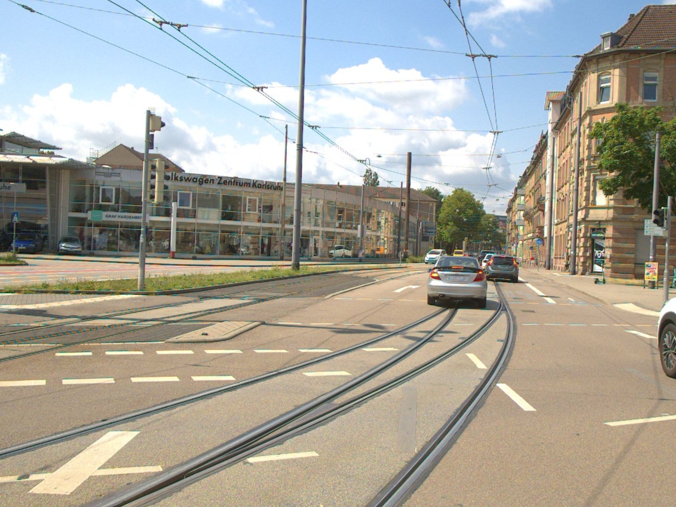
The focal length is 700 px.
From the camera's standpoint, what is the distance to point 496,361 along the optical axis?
985cm

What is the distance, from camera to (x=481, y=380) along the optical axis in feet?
27.3

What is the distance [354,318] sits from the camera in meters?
15.0

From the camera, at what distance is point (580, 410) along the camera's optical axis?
6730mm

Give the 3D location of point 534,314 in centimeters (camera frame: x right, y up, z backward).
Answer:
(484, -144, -1704)

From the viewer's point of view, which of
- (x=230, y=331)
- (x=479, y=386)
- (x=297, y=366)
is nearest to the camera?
(x=479, y=386)

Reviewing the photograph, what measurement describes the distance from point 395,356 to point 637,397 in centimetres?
351

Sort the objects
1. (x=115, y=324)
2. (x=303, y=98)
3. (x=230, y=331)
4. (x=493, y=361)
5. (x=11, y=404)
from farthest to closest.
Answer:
1. (x=303, y=98)
2. (x=115, y=324)
3. (x=230, y=331)
4. (x=493, y=361)
5. (x=11, y=404)

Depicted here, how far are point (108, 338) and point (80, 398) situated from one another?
13.3 ft

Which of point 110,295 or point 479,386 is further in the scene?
point 110,295

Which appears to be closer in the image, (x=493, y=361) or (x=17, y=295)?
(x=493, y=361)

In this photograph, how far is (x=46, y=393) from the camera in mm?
7012

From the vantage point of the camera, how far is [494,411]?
6.65 meters

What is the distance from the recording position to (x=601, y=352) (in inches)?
424

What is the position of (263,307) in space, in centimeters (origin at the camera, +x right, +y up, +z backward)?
(-171, -118, -1604)

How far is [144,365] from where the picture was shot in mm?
8690

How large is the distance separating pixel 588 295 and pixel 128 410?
22492 mm

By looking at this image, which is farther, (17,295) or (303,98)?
(303,98)

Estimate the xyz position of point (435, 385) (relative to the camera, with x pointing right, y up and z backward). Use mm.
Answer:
(1092, -1421, -7826)

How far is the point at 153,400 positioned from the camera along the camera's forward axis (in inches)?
269

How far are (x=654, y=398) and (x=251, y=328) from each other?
6.90 meters

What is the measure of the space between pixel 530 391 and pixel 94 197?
59.2m

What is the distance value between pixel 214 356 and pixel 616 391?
507 centimetres
